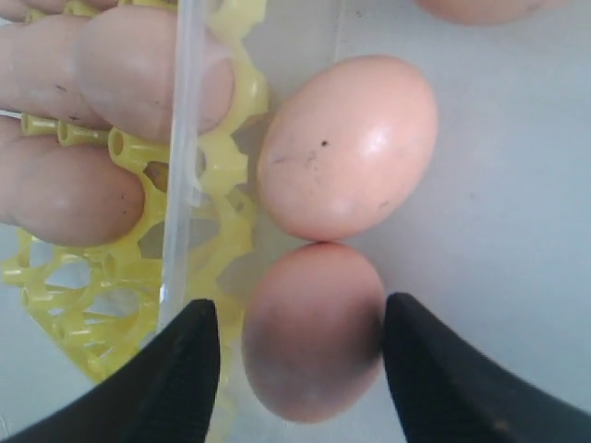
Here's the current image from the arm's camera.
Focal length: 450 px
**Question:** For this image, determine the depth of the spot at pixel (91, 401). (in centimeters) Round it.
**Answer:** Around 7 centimeters

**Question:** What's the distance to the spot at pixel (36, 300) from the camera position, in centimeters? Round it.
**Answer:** Around 25 centimeters

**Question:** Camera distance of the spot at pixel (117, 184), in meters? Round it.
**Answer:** Around 0.18 meters

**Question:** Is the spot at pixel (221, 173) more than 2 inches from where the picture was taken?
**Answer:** Yep

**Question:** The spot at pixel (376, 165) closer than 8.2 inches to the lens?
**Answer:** Yep

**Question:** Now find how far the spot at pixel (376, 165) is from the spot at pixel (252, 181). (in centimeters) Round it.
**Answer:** Around 5 centimeters

